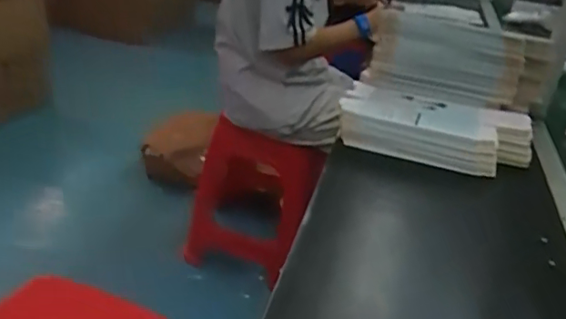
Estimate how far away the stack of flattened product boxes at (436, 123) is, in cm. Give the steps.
Edge pixels: (340, 113), (532, 152)
Physical size: about 27.9 cm
Size in the image = sqrt((532 - 340)^2 + (152 - 113)^2) = 196 px
Focal length: about 550 px
Depth = focal length * physical size / size in the image = 550 * 27.9 / 196 = 78.3 cm
